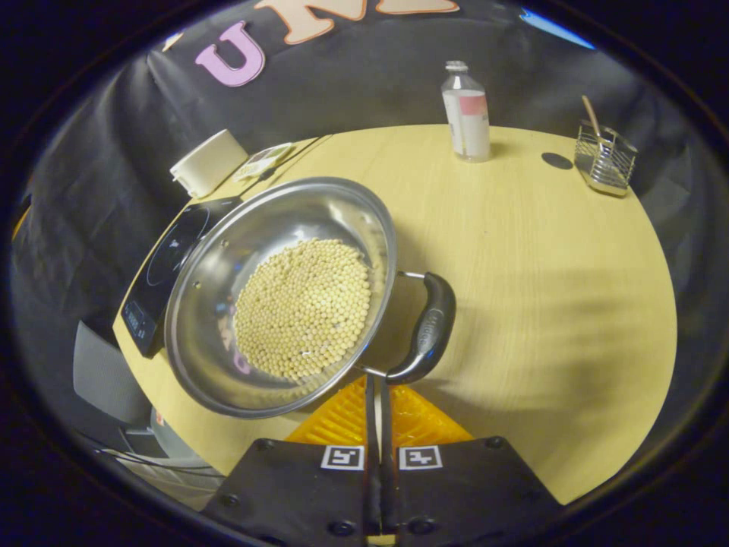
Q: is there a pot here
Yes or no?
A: yes
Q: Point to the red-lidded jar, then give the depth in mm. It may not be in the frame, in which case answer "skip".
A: skip
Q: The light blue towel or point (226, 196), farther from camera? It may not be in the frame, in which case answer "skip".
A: skip
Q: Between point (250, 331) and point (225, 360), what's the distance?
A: Straight line: 49 mm.
